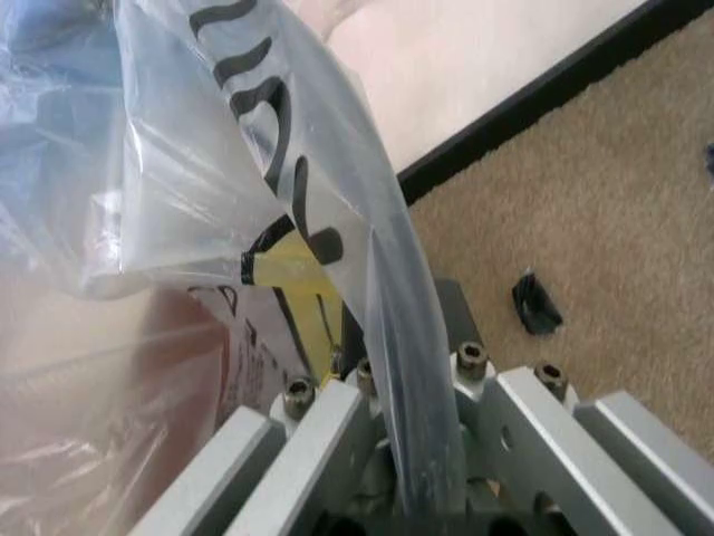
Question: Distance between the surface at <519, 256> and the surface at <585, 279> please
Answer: about 7.0 cm

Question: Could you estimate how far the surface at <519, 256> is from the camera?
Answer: about 42.7 cm

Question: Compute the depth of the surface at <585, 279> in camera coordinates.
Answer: about 38.3 cm

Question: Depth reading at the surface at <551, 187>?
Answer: about 43.2 cm

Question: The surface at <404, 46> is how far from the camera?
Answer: about 38.0 cm

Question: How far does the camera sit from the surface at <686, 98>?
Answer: about 38.4 cm

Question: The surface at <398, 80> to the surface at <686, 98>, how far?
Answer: about 30.9 cm

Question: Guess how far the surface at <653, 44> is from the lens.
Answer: about 41.7 cm

